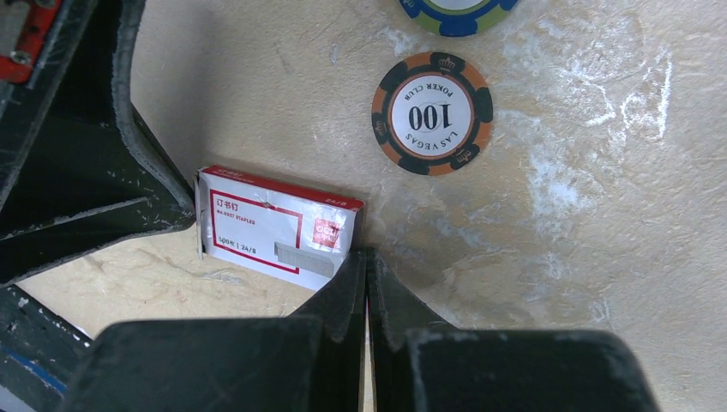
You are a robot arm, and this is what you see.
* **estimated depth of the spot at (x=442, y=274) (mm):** 145
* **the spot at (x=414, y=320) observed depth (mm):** 79
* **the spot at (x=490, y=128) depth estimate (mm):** 120
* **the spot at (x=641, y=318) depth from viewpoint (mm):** 128
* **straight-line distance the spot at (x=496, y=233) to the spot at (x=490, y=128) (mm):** 38
